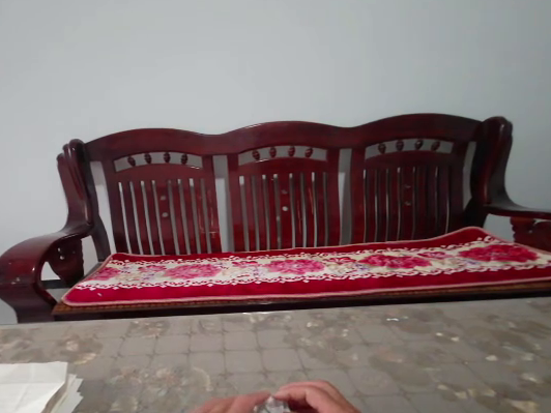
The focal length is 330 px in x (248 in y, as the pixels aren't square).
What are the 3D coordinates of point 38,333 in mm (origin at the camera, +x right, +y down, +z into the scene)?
(-436, 302, 492)

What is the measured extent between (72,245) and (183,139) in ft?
2.262

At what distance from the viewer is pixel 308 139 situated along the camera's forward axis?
4.643 ft

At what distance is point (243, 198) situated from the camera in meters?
1.398

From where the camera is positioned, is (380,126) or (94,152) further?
(380,126)

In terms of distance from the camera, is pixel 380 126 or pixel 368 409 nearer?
pixel 368 409

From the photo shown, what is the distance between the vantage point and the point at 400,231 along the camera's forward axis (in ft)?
4.964

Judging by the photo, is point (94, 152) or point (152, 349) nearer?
point (152, 349)

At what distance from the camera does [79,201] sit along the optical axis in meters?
1.234

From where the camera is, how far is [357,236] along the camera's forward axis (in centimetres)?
146.9

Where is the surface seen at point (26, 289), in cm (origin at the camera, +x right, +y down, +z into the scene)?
(-67.7, 28.8, 75.4)

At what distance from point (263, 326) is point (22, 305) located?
730mm

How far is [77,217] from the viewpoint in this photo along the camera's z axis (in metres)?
1.229

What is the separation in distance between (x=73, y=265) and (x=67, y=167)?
504mm

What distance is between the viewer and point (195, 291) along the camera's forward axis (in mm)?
892

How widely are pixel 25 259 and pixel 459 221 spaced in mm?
1631

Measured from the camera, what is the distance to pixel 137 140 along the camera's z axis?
1310 millimetres

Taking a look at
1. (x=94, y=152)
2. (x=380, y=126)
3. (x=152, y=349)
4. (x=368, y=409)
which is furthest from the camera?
(x=380, y=126)

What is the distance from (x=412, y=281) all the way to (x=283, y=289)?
1.219 feet

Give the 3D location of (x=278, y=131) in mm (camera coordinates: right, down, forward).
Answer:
(-1, -369, 1387)

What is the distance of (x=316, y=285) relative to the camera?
0.945 meters

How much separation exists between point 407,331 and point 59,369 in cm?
54.6

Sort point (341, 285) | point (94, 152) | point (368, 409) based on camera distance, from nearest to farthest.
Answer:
1. point (368, 409)
2. point (341, 285)
3. point (94, 152)
